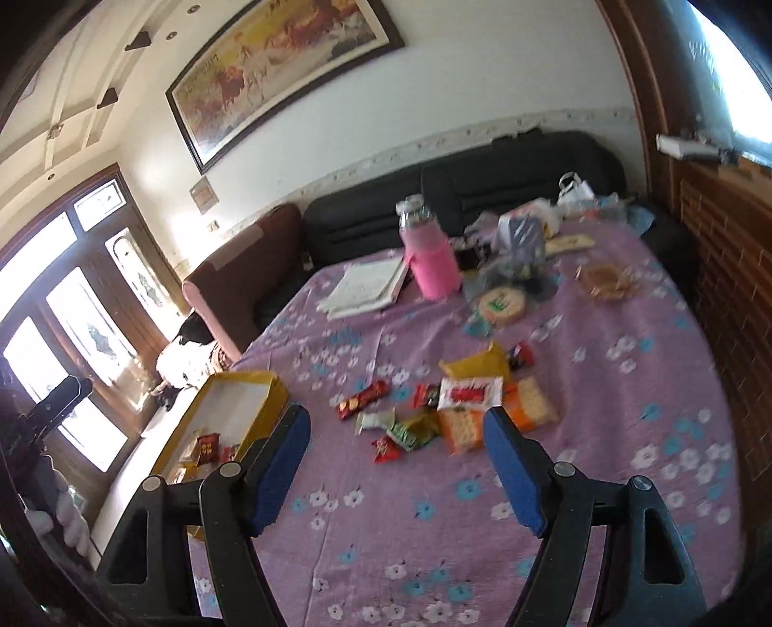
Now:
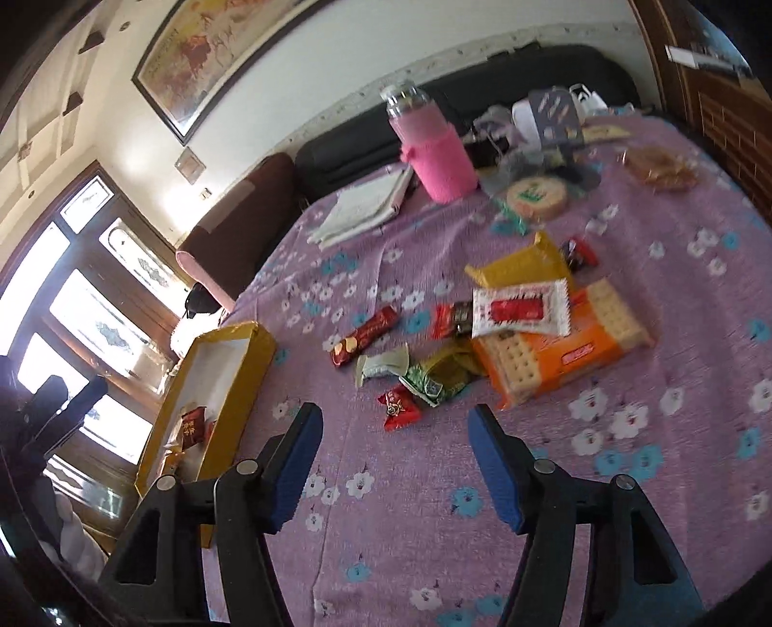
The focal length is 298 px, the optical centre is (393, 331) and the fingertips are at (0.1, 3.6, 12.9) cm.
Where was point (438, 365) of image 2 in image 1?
[414, 424]
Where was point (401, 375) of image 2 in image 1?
[388, 429]
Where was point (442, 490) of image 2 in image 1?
[410, 503]
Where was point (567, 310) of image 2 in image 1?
[500, 397]
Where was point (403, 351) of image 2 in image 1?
[391, 413]
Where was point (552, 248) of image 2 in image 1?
[500, 353]
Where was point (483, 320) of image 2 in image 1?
[445, 399]
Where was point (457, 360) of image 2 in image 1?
[427, 422]
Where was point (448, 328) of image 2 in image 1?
[423, 401]
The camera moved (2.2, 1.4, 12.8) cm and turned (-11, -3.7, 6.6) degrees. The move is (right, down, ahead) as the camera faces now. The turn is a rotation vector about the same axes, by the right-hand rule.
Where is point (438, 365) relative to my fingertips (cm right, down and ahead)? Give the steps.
Match in image 1: (414, 424)
Lens distortion: small
With the camera's turn undone = (414, 424) rotated by (11, 3.7, -6.6) degrees = (439, 361)
Disparity in y = 361 − 365 = -4 px, too small to triangulate
Depth ≈ 22.5 cm
Right of the camera = (x − centre x) × depth / focal length = (438 − 393) × 22.5 / 298 = 3.4 cm
Down from the camera = (y − centre y) × depth / focal length = (365 − 331) × 22.5 / 298 = 2.6 cm
From the fingertips = (right, down, depth) − fingertips = (3.4, 2.6, 22.5) − (0.1, 3.6, 12.9) = (3.3, -1.0, 9.6) cm
Is that point where the fingertips would close? no
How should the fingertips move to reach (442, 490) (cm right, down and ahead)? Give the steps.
Match in image 1: (410, 503)
Lens distortion: too large to triangulate
Depth ≈ 18.5 cm
Right of the camera ≈ 3.4 cm
Down from the camera ≈ 11.2 cm
From the fingertips = (right, down, depth) − fingertips = (3.4, 11.2, 18.5) − (0.1, 3.6, 12.9) = (3.3, 7.6, 5.6) cm
Is that point where the fingertips would close? no
